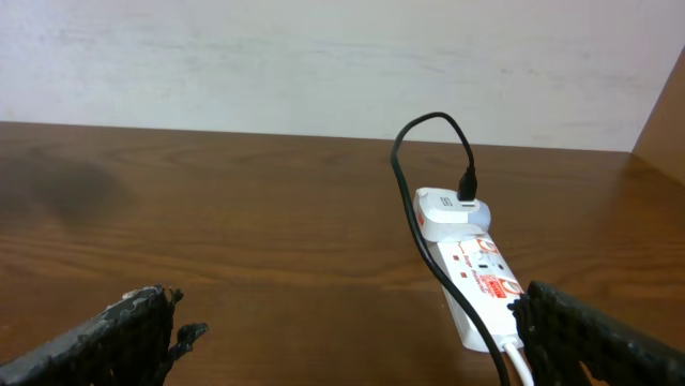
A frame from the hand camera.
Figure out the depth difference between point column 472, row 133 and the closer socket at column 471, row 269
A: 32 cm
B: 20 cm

A

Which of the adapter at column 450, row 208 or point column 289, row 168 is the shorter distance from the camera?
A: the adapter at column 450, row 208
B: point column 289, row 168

A

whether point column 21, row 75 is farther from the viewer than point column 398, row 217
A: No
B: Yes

B

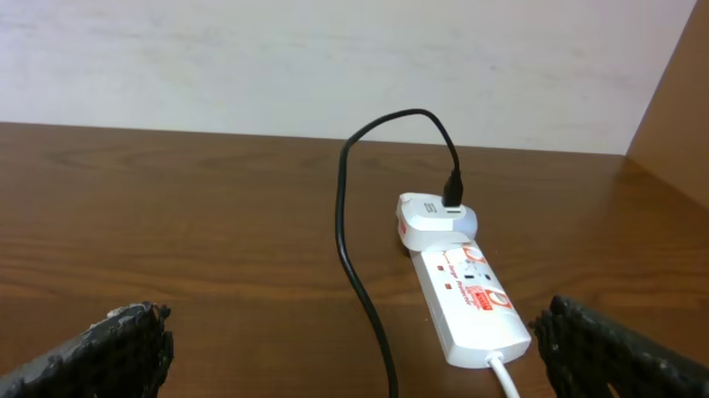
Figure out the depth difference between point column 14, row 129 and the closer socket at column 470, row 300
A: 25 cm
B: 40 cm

A

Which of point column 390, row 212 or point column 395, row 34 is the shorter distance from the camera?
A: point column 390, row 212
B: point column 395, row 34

A

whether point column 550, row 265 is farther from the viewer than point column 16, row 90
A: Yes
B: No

B

